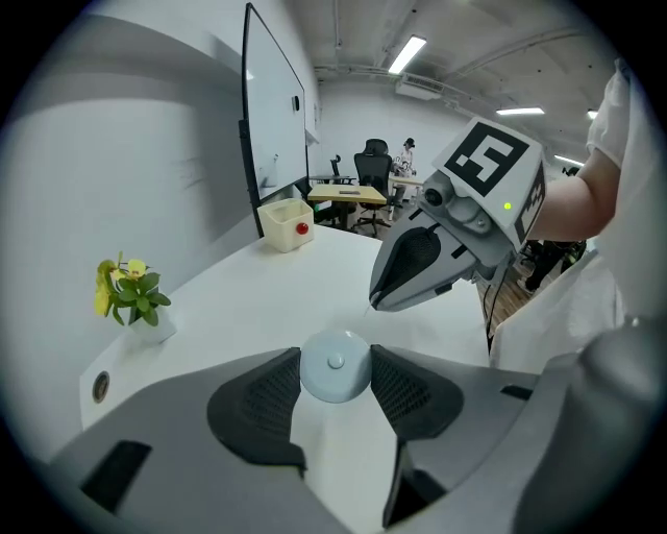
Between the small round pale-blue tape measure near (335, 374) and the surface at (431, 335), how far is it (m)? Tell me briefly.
Estimated: 0.207 m.
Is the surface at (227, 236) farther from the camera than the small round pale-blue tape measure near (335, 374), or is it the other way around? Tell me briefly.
It would be the surface at (227, 236).
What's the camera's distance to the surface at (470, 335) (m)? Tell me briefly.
Roughly 0.205 m.
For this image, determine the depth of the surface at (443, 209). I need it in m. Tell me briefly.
That's 0.117 m.
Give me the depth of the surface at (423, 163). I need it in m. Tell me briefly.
Somewhere near 3.592 m.
